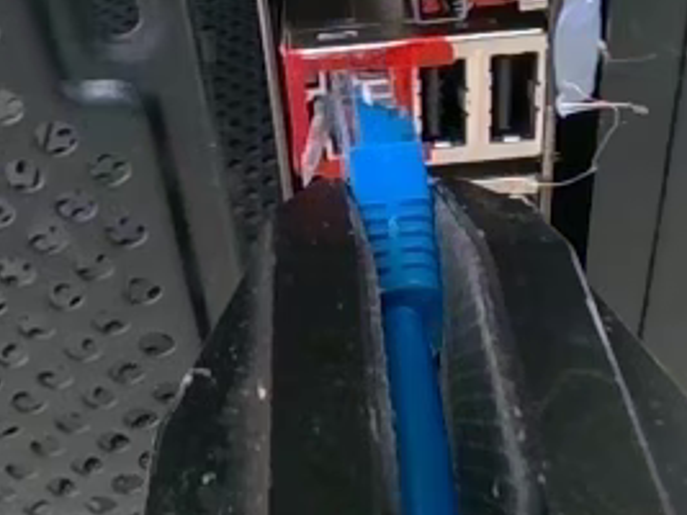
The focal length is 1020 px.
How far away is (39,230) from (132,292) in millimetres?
16

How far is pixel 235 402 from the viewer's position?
6.8 cm

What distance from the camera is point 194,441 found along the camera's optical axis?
0.218 feet

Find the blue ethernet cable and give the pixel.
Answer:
[382, 163]

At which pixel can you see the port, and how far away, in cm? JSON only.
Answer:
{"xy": [335, 109], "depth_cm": 12.2}

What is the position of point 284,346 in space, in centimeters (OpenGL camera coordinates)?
(-0.4, -0.6, -7.0)

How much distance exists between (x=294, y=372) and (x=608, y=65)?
0.074m

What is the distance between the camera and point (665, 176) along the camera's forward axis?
0.137m

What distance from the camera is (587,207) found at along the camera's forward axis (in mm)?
141

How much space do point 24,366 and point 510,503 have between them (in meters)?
0.101

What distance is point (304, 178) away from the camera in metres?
0.131

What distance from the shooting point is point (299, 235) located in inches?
3.22

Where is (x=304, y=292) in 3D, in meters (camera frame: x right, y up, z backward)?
(-0.003, -0.002, -0.075)

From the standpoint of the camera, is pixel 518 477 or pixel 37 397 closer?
pixel 518 477

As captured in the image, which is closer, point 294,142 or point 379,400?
point 379,400

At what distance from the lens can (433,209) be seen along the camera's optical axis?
0.093 metres

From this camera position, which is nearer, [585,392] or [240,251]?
[585,392]

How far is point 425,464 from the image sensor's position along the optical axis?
0.076m

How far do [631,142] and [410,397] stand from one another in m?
0.067
